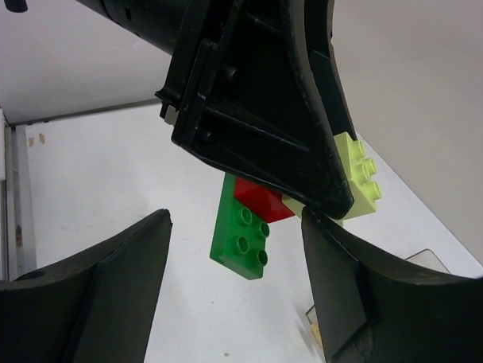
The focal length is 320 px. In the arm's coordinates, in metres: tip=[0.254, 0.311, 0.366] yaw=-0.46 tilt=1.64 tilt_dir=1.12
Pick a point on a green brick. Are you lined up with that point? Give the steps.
Green brick: pixel (241, 233)
Going straight down, the gripper lands at: (233, 225)
Error right in the image ≈ 0.004 m
Error up in the image ≈ -0.002 m
Image right, in the arm's axes = (cos(yaw), sin(yaw)) = (cos(-0.46), sin(-0.46)) = (0.896, -0.444)
Image up, in the arm's axes = (-sin(yaw), cos(yaw)) = (0.444, 0.896)
Move = error right × image right + error up × image up = 0.004 × (0.896, -0.444) + (-0.002) × (0.444, 0.896) = (0.003, -0.004) m
New position = tip + move = (0.254, 0.311) + (0.003, -0.004) = (0.257, 0.307) m
Distance to move = √(0.003² + (-0.004)²) = 0.005 m
Lined up (within 0.02 m)? 0.005 < 0.02, so yes
